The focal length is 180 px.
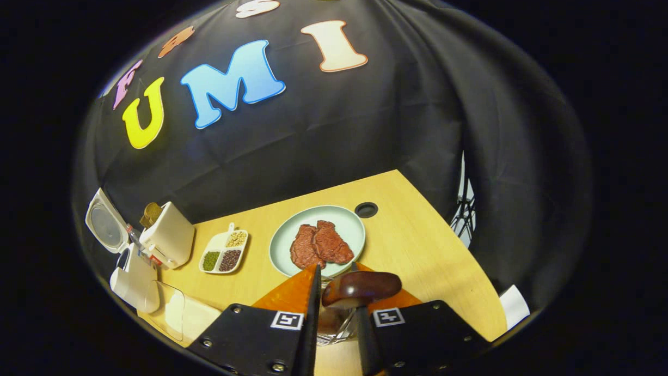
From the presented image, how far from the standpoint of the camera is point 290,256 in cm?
31.4

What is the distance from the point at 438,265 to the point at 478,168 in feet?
1.36

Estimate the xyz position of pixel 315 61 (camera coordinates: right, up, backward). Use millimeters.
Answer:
(-60, 471, -432)

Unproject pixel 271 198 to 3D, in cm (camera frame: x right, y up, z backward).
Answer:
(-23.8, -4.6, -64.5)

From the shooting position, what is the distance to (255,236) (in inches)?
16.44

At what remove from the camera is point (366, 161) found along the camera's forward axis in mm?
622

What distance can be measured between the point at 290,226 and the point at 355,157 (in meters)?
0.36

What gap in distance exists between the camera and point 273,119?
1.676 feet

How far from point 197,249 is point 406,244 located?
59.8cm

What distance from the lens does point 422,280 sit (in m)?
0.22

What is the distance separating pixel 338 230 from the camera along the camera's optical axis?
0.36m

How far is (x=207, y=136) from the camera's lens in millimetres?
480

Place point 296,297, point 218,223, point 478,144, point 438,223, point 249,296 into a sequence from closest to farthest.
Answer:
point 296,297 → point 249,296 → point 438,223 → point 478,144 → point 218,223

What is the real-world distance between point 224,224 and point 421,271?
0.58m

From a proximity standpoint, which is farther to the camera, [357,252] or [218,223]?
[218,223]

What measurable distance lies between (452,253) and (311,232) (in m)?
0.28

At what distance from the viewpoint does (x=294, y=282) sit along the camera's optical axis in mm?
107

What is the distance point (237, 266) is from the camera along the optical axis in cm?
32.1

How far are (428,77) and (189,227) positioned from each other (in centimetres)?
105.8

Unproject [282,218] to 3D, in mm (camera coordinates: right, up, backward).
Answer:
(-142, -94, -463)

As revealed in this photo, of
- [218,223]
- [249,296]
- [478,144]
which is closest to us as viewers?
[249,296]

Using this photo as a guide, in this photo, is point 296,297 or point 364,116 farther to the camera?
point 364,116

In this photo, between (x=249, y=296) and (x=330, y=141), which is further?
(x=330, y=141)
